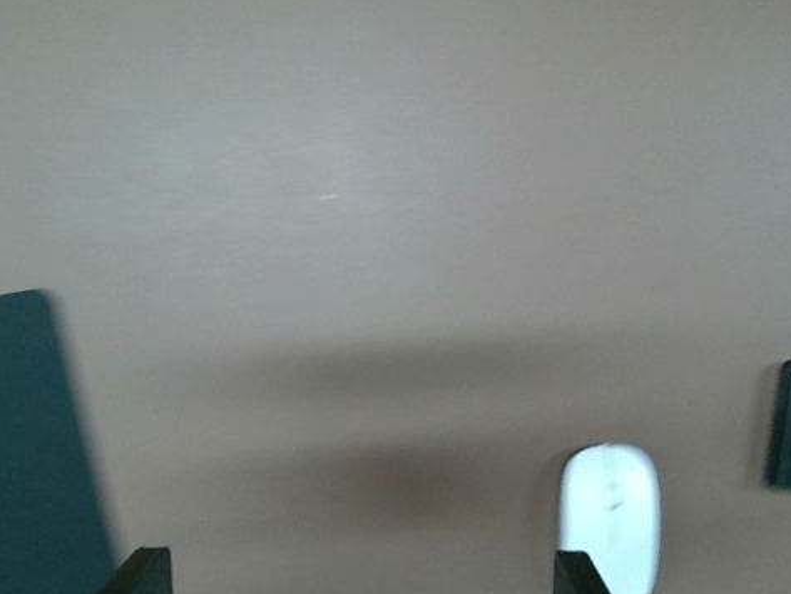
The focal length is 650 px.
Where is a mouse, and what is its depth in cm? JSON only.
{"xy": [609, 487], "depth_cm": 39.8}
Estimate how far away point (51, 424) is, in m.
0.38
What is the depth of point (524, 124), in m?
0.38
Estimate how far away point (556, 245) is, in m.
0.39
